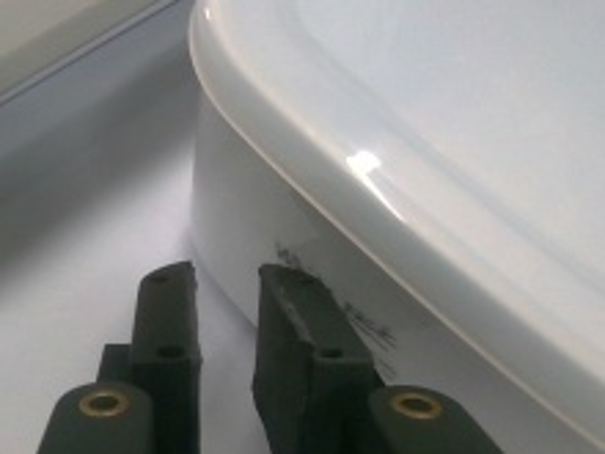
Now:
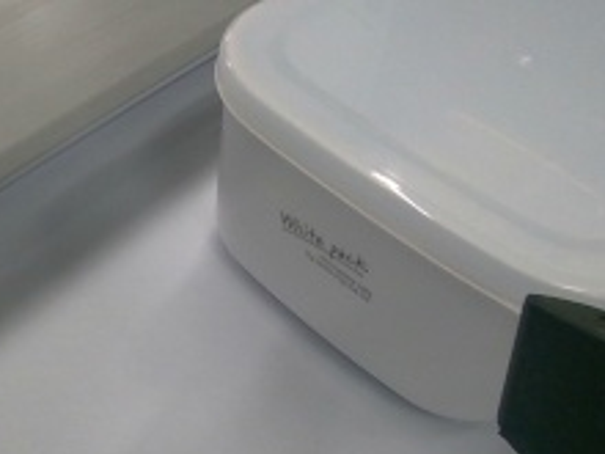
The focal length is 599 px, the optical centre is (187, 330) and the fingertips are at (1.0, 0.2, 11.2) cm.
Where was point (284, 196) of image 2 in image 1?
[281, 224]
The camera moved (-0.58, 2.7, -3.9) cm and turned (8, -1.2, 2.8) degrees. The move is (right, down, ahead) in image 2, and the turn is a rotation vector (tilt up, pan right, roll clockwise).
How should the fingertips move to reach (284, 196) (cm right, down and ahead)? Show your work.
In image 1: (281, 224)
Lens distortion: small
Corrected for the turn = (281, 224) rotated by (-8, 1.2, -2.8) degrees = (289, 304)
Shift in y = 304 - 196 = 108 px
Pixels from centre = 304 - 330 = -26 px
Depth = (focal length * move down - pixels from centre * move ahead) / shift = (599 * 2.7 - (-26) * (-3.9)) / 108 = (1617.3 - 101.4) / 108 = 1515.9 / 108 = 14.0 cm
Right of the camera = (x - centre x) * depth / focal length = (284 - 187) * 14.0 / 599 = 2.3 cm
Down from the camera = (y - centre y) * depth / focal length = (196 - 330) * 14.0 / 599 = -3.1 cm
Offset = (right, down, depth) - fingertips = (2.3, -3.1, 14.0) - (1.0, 0.2, 11.2) = (1.3, -3.3, 2.8) cm
Would closing now pinch that exact spot? no
